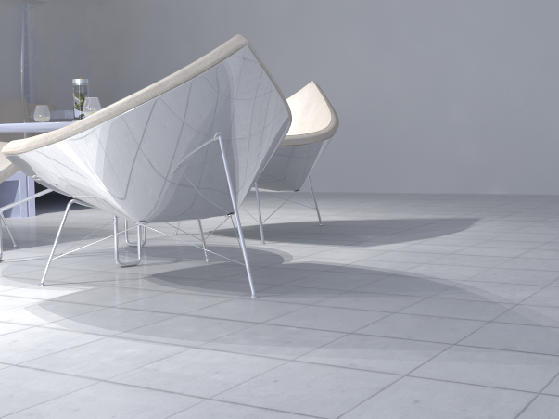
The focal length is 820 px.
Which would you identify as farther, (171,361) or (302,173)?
(302,173)

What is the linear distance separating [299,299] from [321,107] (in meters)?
1.91

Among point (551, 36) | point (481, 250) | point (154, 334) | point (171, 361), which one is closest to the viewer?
point (171, 361)

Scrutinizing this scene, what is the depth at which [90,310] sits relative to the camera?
228 centimetres

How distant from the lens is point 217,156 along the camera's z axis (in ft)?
8.20

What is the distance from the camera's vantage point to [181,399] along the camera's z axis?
4.78ft

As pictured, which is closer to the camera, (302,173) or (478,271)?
(478,271)

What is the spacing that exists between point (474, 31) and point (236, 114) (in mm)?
4346

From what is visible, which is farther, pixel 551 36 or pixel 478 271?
pixel 551 36

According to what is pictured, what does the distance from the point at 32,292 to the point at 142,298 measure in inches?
15.4

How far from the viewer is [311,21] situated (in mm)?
7093

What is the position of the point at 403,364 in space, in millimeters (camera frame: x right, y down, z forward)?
(245, 305, 1631)

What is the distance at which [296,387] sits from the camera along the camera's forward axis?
4.95 feet

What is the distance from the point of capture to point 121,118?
2295 millimetres

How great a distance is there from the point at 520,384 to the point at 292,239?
7.58 feet

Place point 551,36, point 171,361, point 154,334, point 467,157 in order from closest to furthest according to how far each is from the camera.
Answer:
point 171,361
point 154,334
point 551,36
point 467,157

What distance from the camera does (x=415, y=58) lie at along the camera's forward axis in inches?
260

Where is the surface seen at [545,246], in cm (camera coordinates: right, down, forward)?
(107, 15, 328)

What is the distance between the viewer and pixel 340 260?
3.05 m

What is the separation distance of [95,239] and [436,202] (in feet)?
8.46

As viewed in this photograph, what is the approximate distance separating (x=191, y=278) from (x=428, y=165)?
13.7ft

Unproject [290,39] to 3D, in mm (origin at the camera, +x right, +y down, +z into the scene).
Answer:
(98, -1508, 7218)

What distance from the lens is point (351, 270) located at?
2.82 meters
